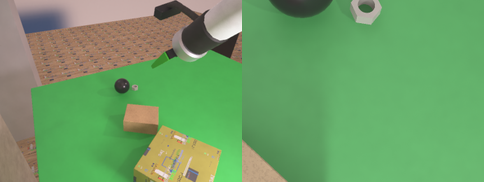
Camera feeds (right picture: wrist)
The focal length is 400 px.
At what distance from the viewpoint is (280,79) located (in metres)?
0.365

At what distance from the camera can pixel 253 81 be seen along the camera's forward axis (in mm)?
362

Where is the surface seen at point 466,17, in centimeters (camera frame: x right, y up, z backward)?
(10.4, 7.4, -40.4)

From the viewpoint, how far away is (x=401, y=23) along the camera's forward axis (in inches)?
15.53

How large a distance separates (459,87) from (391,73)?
0.068 m

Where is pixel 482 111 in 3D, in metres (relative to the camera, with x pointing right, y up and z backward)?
(0.114, -0.020, -0.377)

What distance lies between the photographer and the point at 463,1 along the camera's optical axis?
0.409 meters

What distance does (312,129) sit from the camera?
35.5cm

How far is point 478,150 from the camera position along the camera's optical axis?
0.366m

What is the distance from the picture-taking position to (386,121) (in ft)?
1.196

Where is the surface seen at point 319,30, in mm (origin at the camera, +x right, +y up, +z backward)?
(-41, 57, -383)

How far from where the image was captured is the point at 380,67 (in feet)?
1.243

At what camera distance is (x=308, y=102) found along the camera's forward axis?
362mm
